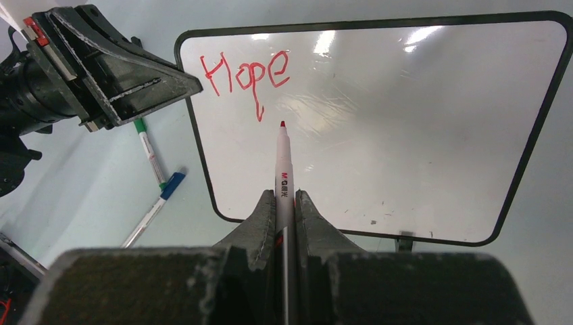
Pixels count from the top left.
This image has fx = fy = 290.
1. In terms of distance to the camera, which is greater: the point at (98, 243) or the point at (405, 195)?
point at (98, 243)
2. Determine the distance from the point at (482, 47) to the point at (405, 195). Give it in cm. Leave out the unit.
12.6
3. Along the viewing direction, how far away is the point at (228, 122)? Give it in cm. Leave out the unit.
27.7
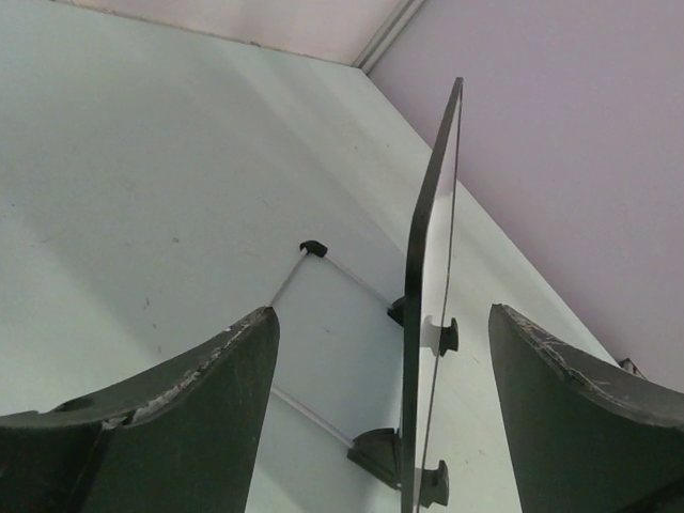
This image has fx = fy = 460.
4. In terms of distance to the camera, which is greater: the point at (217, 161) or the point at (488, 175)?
point at (488, 175)
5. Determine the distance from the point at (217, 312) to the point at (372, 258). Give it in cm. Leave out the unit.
19.6
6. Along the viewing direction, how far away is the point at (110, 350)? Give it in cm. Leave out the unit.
25.0
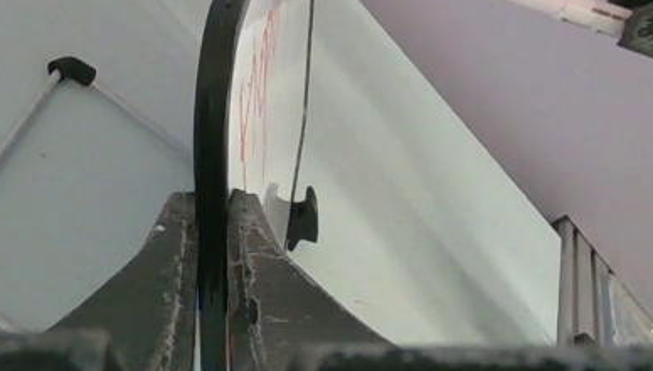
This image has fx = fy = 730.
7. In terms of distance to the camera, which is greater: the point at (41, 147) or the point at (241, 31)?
point at (41, 147)
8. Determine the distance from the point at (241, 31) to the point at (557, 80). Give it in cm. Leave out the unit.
70.4
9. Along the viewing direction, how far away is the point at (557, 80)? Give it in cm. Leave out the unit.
78.3
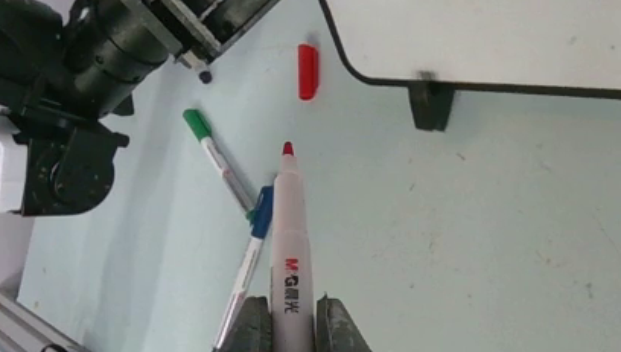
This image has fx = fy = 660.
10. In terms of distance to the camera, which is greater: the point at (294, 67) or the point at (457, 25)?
point at (294, 67)
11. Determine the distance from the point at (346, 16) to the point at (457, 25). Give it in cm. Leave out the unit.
7.8
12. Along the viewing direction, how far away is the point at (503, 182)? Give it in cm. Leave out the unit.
37.6
